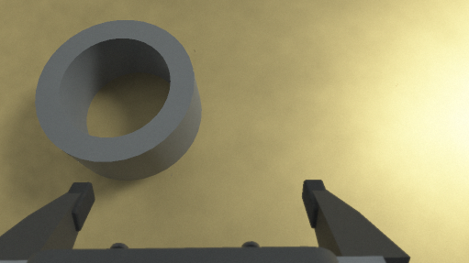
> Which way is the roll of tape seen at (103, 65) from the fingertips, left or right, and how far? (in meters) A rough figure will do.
0.08 meters to the left
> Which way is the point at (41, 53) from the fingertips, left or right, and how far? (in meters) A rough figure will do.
0.15 meters to the left
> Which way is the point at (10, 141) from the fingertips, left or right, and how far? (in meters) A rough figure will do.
0.16 meters to the left
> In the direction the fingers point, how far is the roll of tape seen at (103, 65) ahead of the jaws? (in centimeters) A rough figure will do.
About 16 centimeters
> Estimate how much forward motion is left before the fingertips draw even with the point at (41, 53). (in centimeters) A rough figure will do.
About 19 centimeters
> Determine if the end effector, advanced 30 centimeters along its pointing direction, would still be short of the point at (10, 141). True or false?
False
